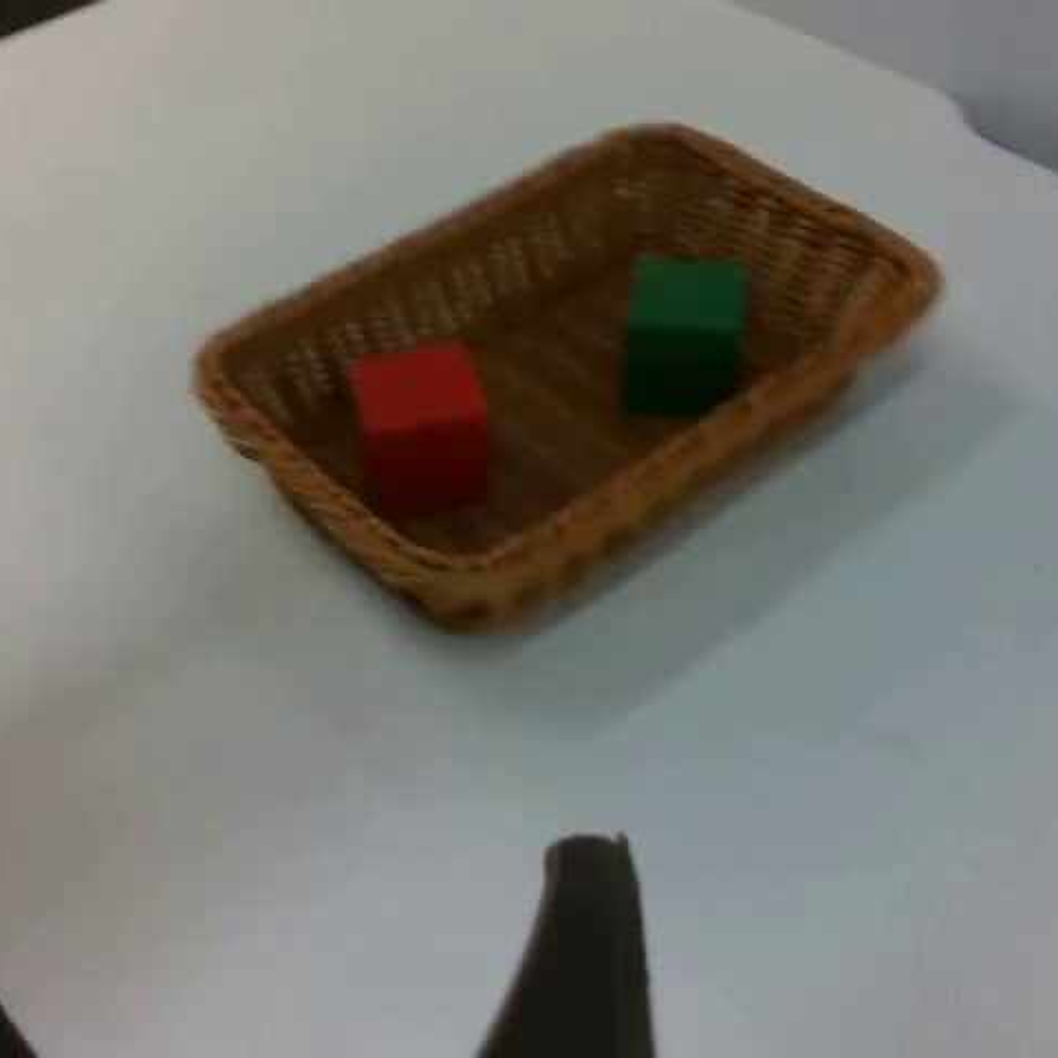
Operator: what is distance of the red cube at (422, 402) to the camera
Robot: 541 millimetres from the camera.
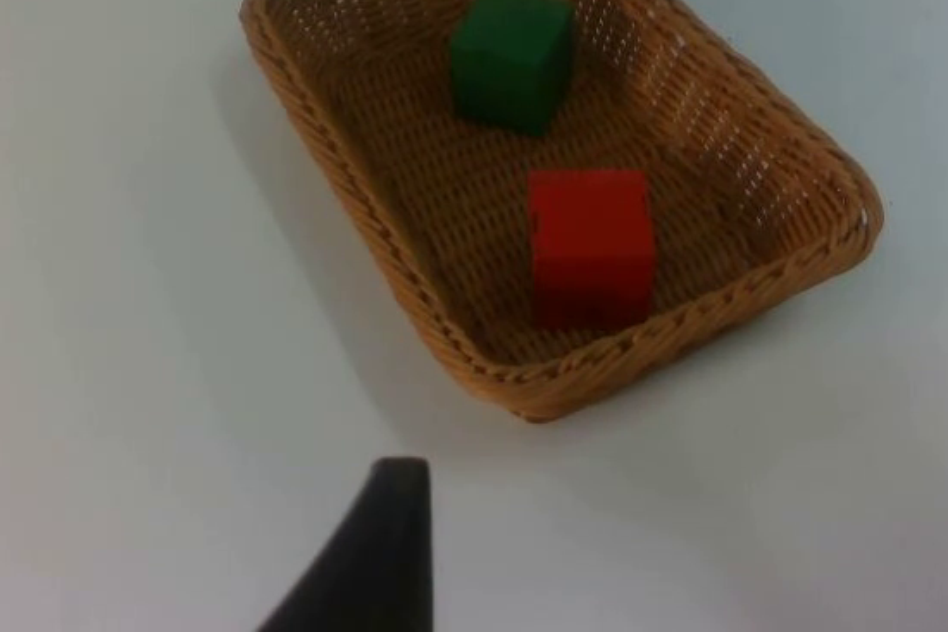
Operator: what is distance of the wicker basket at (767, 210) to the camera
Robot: 476 millimetres from the camera.
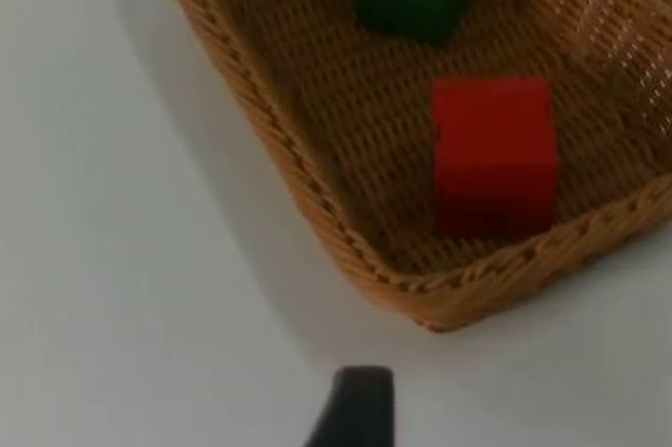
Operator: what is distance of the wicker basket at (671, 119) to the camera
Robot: 476 millimetres from the camera.
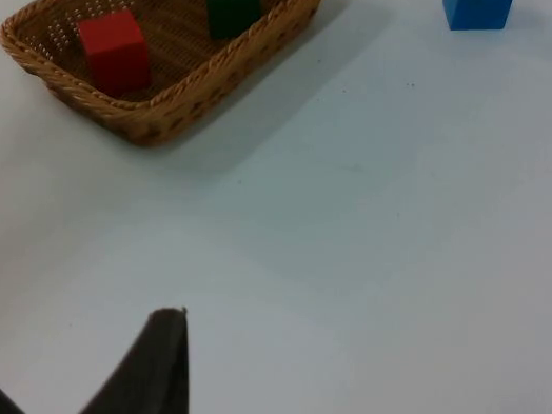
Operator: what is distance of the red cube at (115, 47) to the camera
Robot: 532 millimetres from the camera.
